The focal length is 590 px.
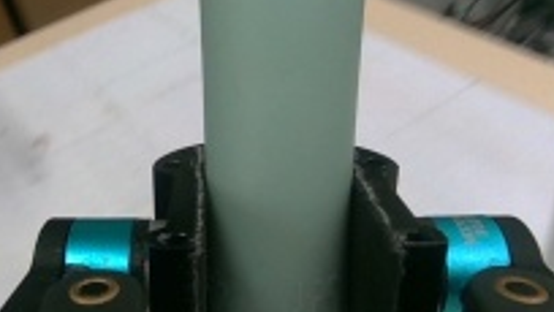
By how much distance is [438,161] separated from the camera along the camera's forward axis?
46.5 cm

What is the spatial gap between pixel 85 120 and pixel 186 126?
0.11 m

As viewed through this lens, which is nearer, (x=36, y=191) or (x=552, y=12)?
(x=36, y=191)

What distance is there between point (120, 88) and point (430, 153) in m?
0.31

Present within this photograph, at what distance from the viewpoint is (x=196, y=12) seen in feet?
2.30

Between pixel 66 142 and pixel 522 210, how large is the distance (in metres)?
0.38

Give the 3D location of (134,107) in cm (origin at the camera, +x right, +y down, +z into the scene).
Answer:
(-14.0, -4.8, 56.7)

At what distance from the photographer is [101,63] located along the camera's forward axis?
2.097ft

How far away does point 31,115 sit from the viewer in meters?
0.58

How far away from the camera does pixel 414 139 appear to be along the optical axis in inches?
19.20

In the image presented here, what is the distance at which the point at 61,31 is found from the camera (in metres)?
0.74

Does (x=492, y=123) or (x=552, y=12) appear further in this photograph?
(x=552, y=12)

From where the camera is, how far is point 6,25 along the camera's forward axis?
1.95 meters

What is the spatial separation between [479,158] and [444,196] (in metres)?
0.05

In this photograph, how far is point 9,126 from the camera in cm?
56.9

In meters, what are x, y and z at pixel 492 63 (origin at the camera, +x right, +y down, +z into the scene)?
(0.195, -0.084, 0.567)

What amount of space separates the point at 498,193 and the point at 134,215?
267mm

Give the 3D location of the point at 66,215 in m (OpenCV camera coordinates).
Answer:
(-0.171, 0.048, 0.462)

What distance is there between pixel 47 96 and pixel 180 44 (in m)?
0.15

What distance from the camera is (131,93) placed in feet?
1.93
